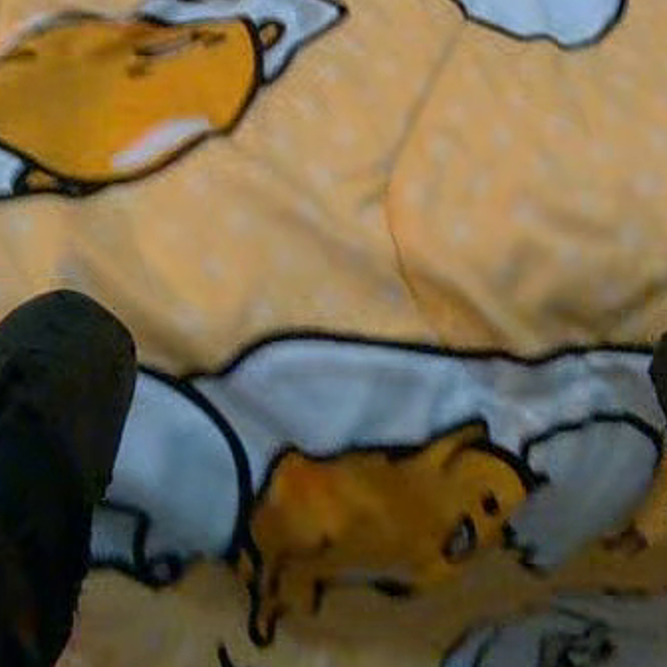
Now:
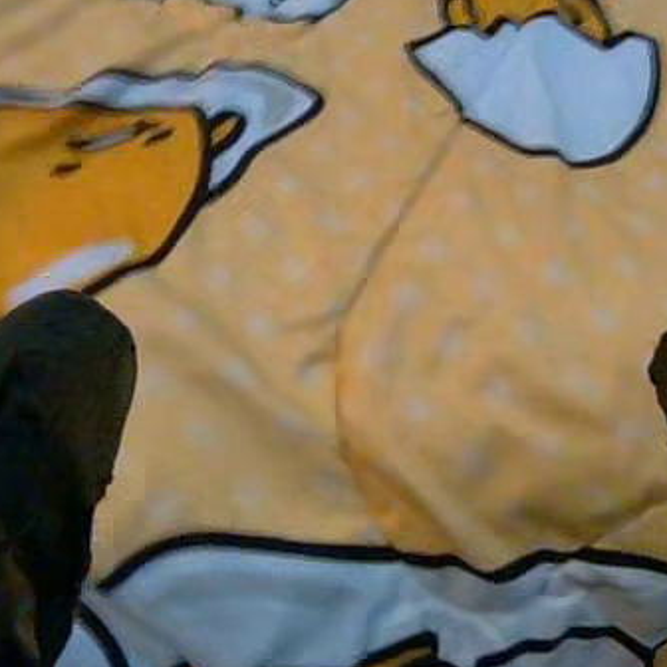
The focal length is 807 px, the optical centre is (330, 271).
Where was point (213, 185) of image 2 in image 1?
[266, 74]
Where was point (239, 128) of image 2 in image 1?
[279, 32]
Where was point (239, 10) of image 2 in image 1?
out of view
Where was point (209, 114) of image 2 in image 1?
[254, 22]
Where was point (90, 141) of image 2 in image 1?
[156, 47]
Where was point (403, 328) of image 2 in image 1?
[440, 170]
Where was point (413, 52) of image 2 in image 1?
out of view
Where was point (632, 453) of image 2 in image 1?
[634, 253]
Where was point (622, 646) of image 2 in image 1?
[638, 430]
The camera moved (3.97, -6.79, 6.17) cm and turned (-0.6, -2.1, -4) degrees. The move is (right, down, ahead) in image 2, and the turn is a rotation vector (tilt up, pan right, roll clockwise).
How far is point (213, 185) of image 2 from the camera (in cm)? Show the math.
Same point in image 1: (266, 74)
Lens distortion: small
Without the rotation = (266, 74) rotated by (0.6, 2.1, 4) degrees = (310, 62)
Disparity in y = 62 − 185 = -123 px
Pixels from centre = 62 − 271 = -209 px
Depth = (focal length × move down − pixels from centre × move ahead) ÷ disparity = (807 × (-6.79) − (-209) × 6.17) ÷ (-123) = (-5479.53 − (-1289.53)) ÷ (-123) = -4190 ÷ (-123) = 34.1 cm
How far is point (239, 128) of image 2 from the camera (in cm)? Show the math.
Same point in image 1: (279, 32)
Lens distortion: small
Without the rotation = (279, 32) rotated by (0.6, 2.1, 4) degrees = (326, 21)
Disparity in y = 21 − 128 = -107 px
Pixels from centre = 21 − 271 = -250 px
Depth = (focal length × move down − pixels from centre × move ahead) ÷ disparity = (807 × (-6.79) − (-250) × 6.17) ÷ (-107) = (-5479.53 − (-1542.5)) ÷ (-107) = -3937.03 ÷ (-107) = 36.8 cm
